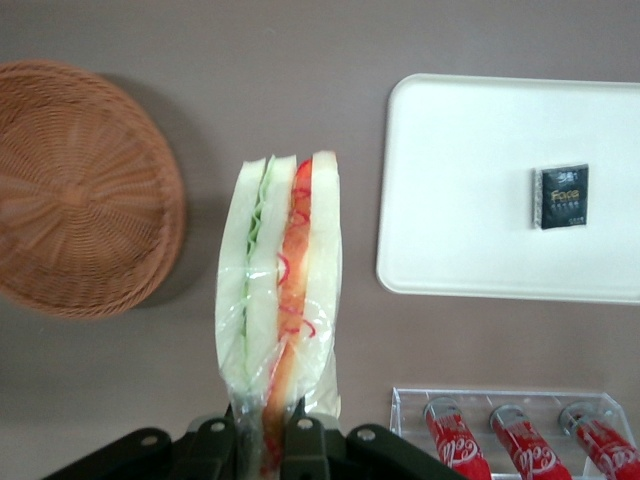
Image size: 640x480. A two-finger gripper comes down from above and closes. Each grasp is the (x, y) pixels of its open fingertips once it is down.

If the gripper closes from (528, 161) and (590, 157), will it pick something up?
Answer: No

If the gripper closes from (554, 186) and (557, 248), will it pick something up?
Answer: No

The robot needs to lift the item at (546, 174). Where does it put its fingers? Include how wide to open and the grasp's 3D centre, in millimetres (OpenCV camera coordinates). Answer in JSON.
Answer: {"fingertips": [[549, 230], [571, 159]], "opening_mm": 90, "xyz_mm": [295, -61, 480]}

